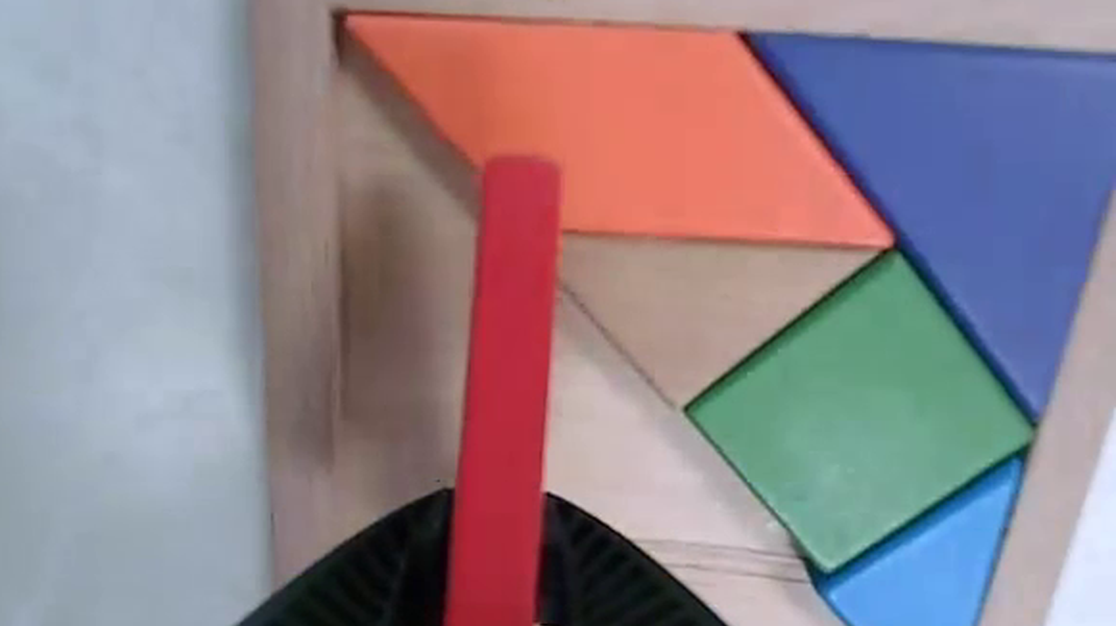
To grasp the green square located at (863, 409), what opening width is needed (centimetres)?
The green square located at (863, 409): about 3.5 cm.

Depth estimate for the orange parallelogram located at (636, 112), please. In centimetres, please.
That's 10.9 cm.

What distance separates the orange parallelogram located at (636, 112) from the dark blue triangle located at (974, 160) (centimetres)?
I get 4.3 cm.

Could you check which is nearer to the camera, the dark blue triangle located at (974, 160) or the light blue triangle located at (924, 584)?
Going with the dark blue triangle.

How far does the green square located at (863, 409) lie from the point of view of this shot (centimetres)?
Close to 12.1 cm.

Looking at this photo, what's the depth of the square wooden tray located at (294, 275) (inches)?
I'd estimate 4.9 in.

